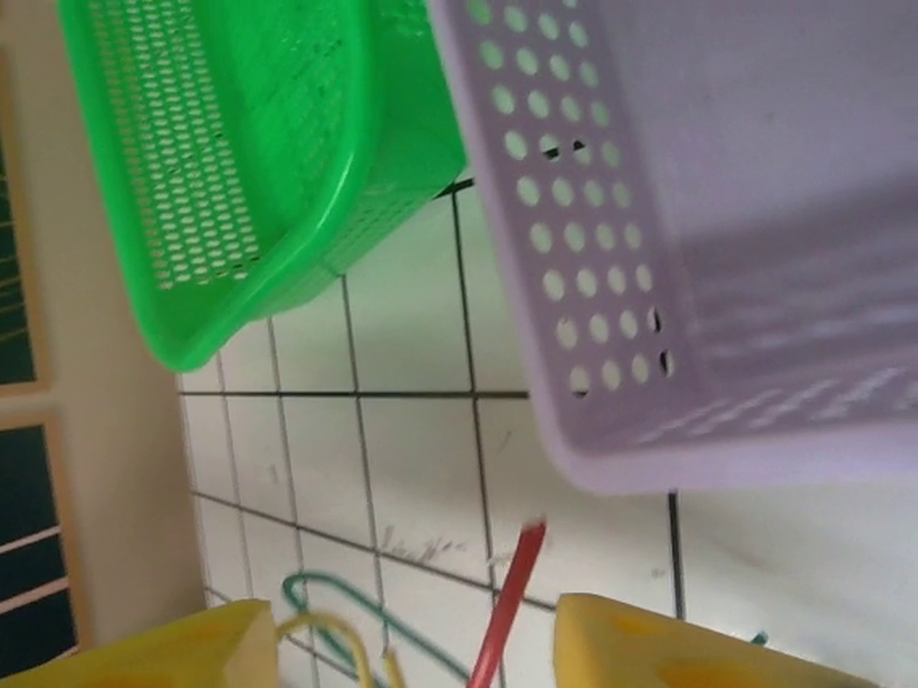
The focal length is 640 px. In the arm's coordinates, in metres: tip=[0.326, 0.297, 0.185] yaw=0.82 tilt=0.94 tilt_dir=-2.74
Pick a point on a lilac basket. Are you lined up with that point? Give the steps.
Lilac basket: at (697, 168)
Spot straight below the gripper: (709, 507)
Offset right in the picture ~ -0.045 m
Offset up in the picture ~ 0.092 m
Picture right, in the arm's axes = (cos(yaw), sin(yaw)) = (cos(0.82), sin(0.82)) = (0.682, 0.731)
Picture up, in the arm's axes = (-sin(yaw), cos(yaw)) = (-0.731, 0.682)
Move = offset right * picture right + offset up * picture up = -0.045 * (0.682, 0.731) + 0.092 * (-0.731, 0.682) = (-0.098, 0.030) m
Goal = tip + move = (0.326, 0.297) + (-0.098, 0.030) = (0.228, 0.327) m
Distance to move = sqrt((-0.098)**2 + 0.030**2) = 0.102 m
Lined up (within 0.02 m)? 0.102 >= 0.02, so no
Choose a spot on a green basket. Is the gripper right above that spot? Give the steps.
Green basket: at (269, 133)
Spot straight below the gripper: (709, 507)
Offset right in the picture ~ -0.329 m
Offset up in the picture ~ 0.165 m
Picture right, in the arm's axes = (cos(yaw), sin(yaw)) = (cos(0.82), sin(0.82)) = (0.682, 0.731)
Picture up, in the arm's axes = (-sin(yaw), cos(yaw)) = (-0.731, 0.682)
Move = offset right * picture right + offset up * picture up = -0.329 * (0.682, 0.731) + 0.165 * (-0.731, 0.682) = (-0.345, -0.128) m
Goal = tip + move = (0.326, 0.297) + (-0.345, -0.128) = (-0.019, 0.169) m
Distance to move = sqrt((-0.345)**2 + (-0.128)**2) = 0.368 m
Lined up (within 0.02 m)? 0.368 >= 0.02, so no
